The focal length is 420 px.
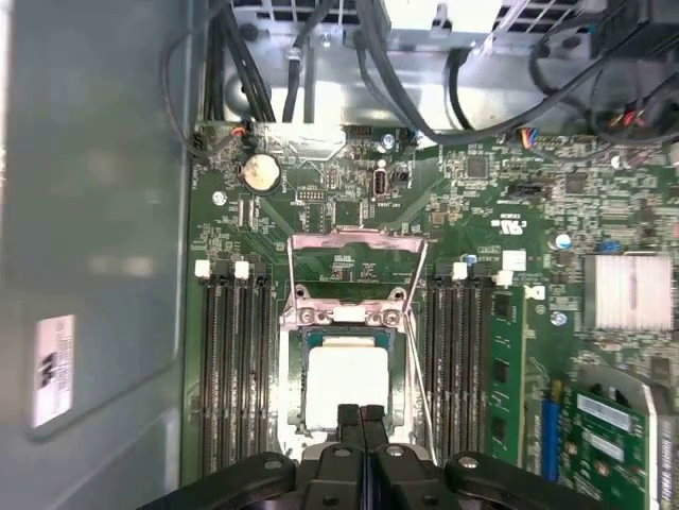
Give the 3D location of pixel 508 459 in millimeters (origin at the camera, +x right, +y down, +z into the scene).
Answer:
(86, 100, 210)

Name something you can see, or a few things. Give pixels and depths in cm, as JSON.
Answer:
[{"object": "cpu", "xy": [345, 384], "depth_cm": 22.6}, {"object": "cover", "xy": [345, 312], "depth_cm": 23.0}, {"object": "white sticker", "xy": [53, 367], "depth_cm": 12.3}]

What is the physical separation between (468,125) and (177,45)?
0.162m

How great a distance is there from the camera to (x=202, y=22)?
21.7 centimetres

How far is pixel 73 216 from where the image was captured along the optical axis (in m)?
0.130

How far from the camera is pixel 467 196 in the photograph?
241 millimetres

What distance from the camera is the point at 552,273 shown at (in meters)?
0.239

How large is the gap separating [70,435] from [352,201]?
0.167 metres

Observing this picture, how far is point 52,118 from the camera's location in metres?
0.116

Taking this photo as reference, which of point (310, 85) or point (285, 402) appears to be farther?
point (310, 85)

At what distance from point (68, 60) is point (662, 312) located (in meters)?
0.297

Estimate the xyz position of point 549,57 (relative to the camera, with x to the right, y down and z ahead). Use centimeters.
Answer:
(13.2, -12.6, 26.0)

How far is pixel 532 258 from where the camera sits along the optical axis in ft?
0.789

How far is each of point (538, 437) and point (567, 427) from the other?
0.078ft

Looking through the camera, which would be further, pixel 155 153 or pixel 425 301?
pixel 425 301

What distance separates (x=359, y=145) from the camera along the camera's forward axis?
240mm

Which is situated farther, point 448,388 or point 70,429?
point 448,388

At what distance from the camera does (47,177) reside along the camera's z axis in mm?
116
